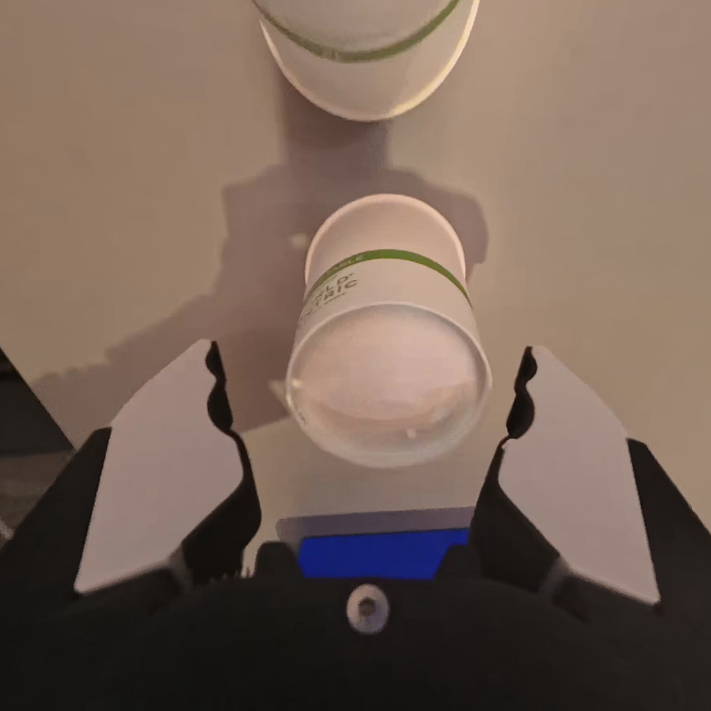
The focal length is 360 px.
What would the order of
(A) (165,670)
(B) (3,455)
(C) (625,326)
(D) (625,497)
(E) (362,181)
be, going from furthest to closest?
(B) (3,455) > (C) (625,326) > (E) (362,181) > (D) (625,497) > (A) (165,670)

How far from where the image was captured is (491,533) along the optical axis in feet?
0.230

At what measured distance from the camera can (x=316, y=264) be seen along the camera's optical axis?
160 millimetres

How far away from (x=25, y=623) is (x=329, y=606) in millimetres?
43

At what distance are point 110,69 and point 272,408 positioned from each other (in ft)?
0.632

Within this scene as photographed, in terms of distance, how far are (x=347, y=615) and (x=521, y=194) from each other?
193mm

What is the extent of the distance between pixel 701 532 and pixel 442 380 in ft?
0.210

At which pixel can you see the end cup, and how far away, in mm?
(387,360), 105 mm

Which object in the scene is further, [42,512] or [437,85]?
[437,85]

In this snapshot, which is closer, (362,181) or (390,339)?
(390,339)

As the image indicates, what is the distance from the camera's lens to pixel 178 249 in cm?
20.3

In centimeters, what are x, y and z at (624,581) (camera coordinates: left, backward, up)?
(-4.3, -5.4, -3.6)

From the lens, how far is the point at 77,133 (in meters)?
0.179

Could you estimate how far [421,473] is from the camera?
0.278 metres

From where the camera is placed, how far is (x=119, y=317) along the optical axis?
8.92 inches

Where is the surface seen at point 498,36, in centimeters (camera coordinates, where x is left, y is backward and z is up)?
(-6.0, -14.9, 13.2)

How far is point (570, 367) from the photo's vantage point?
0.222 m

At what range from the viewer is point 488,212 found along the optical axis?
0.596ft
